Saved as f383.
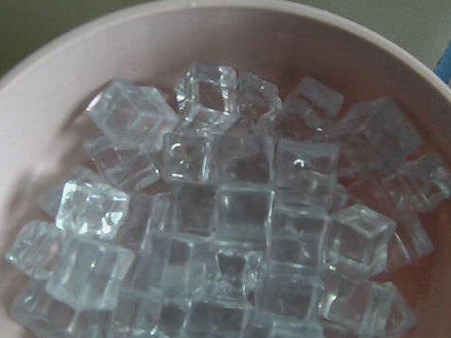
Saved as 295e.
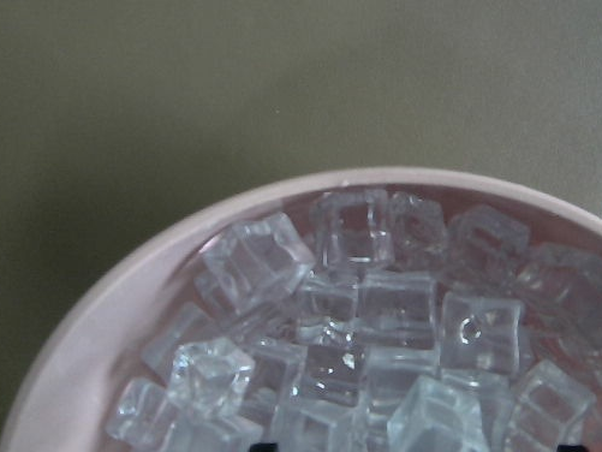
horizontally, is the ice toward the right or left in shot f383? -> left
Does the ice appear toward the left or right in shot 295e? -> right
